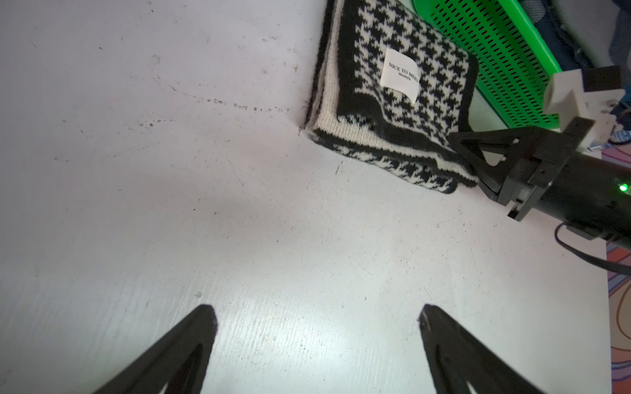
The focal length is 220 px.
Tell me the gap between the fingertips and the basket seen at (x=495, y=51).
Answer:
around 39.8 centimeters
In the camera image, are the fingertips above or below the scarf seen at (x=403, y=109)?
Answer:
below
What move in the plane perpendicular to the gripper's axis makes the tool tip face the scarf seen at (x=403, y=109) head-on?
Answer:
9.3 centimeters right, 5.7 centimeters up
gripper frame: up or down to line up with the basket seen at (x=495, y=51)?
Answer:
up
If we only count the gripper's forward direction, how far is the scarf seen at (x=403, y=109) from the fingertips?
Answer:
around 18.5 centimeters
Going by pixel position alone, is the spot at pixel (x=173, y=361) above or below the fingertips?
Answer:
below
